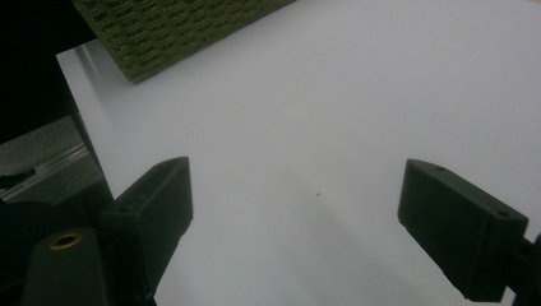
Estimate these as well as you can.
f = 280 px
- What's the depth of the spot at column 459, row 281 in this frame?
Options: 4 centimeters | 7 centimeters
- 7 centimeters
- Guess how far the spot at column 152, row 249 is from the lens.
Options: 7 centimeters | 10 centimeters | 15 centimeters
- 7 centimeters
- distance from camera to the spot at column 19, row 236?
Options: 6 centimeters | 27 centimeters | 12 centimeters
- 27 centimeters
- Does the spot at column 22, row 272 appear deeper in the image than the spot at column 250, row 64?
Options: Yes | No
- No
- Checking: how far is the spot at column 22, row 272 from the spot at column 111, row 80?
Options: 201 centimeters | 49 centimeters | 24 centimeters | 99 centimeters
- 24 centimeters
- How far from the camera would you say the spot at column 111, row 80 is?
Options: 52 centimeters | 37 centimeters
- 37 centimeters
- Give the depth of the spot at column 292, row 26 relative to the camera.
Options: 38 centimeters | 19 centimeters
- 38 centimeters
